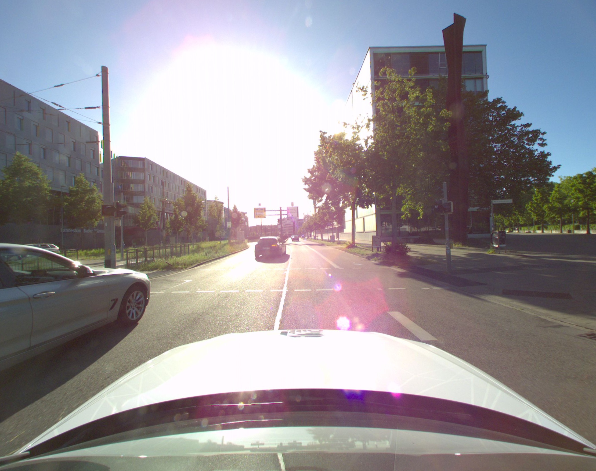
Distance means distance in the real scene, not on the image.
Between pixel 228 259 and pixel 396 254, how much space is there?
34.7 feet

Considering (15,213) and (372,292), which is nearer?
(372,292)

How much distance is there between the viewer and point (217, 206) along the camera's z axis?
3559cm

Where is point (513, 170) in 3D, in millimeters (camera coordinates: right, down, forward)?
(19628, -5813, 23625)

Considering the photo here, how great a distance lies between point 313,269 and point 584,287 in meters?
8.37

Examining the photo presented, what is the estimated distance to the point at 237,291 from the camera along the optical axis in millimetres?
7422

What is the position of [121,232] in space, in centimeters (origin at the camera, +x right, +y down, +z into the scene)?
(-4736, -87, 6976)

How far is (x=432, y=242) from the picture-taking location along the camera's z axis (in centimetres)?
2593

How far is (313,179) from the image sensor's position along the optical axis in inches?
959

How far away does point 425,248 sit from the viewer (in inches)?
808

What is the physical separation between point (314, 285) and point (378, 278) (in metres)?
2.58

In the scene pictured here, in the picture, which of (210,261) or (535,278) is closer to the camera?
(535,278)

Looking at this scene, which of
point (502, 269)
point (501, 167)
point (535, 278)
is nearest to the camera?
point (535, 278)

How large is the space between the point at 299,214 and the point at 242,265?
4325cm

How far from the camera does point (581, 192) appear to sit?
109 ft

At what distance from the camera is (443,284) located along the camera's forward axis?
828 cm

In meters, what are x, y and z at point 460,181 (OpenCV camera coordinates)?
(12.49, -4.09, 19.99)

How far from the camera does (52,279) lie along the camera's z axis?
127 inches

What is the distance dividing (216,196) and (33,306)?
3495 cm

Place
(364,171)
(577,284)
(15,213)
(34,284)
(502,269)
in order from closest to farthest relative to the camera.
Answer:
(34,284), (577,284), (502,269), (364,171), (15,213)

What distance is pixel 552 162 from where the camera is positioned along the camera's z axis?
2202 centimetres

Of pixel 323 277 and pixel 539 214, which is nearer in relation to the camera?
pixel 323 277

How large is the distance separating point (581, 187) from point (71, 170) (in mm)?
87514
